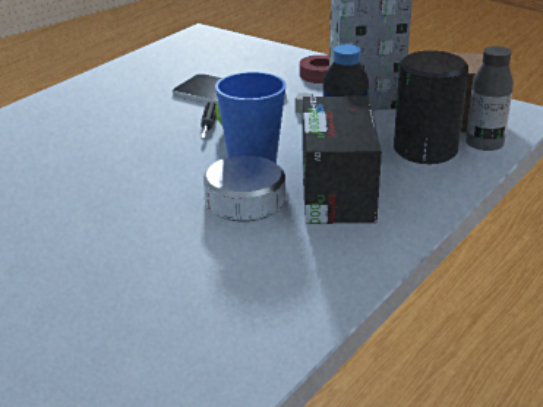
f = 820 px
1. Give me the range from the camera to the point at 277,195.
831 millimetres.
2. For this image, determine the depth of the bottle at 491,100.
925 millimetres.
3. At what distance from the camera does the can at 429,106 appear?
890 millimetres.
